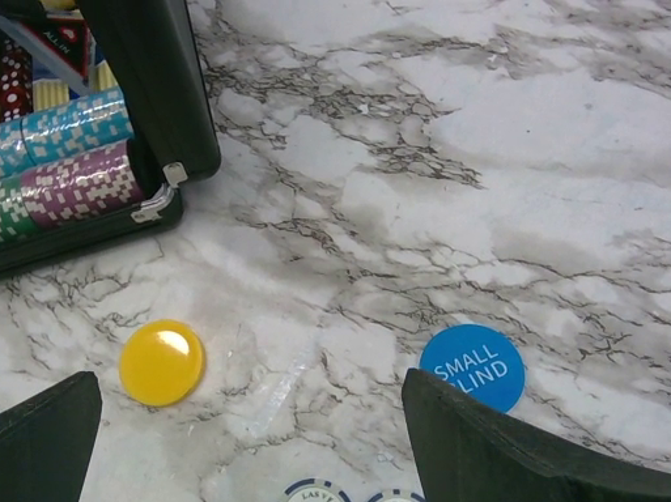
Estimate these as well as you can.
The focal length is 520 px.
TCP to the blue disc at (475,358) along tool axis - 7cm
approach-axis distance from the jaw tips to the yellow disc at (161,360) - 9cm
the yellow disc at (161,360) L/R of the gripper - left
